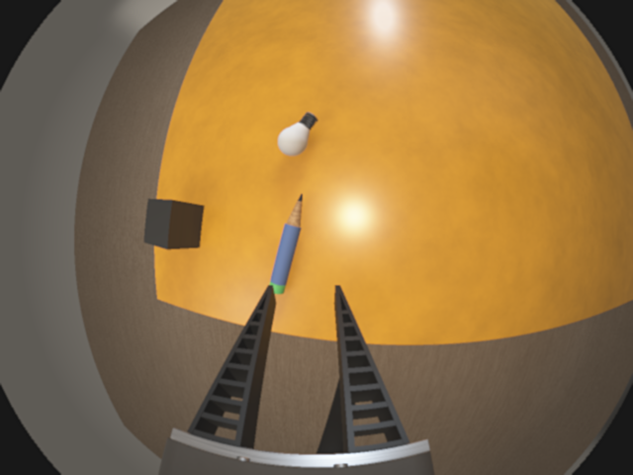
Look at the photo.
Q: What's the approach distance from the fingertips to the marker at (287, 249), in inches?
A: 3.0
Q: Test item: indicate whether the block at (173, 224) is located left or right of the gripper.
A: left
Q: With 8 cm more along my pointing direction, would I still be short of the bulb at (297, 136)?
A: yes
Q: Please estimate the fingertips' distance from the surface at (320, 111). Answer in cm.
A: 20.6
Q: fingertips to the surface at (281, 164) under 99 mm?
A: no
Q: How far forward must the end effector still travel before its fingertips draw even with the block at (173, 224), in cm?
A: 8.9
